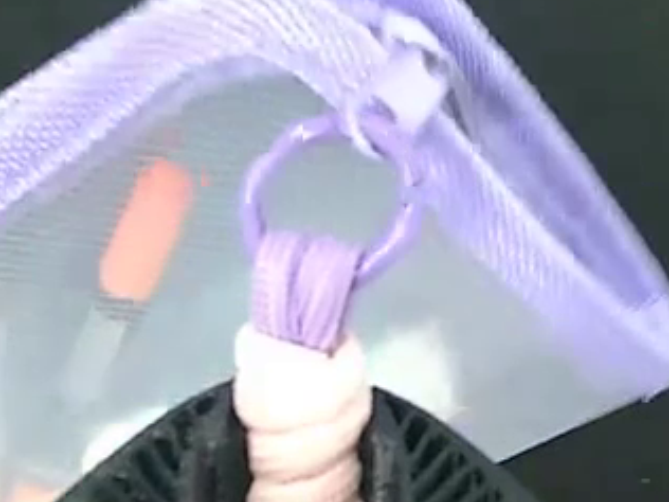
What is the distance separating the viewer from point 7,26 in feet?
0.953

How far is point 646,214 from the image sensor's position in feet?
1.057

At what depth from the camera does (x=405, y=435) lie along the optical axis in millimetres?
125

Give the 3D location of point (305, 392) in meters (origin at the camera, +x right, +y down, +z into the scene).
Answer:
(-0.004, 0.018, 0.123)

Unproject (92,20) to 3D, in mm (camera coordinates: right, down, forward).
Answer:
(-73, -70, 295)

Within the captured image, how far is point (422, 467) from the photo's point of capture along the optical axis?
0.394 ft

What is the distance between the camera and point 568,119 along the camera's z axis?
0.320 m

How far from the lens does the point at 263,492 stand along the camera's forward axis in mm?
124

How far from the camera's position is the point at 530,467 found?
0.308m

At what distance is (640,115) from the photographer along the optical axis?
1.067 feet

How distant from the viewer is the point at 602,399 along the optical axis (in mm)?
314
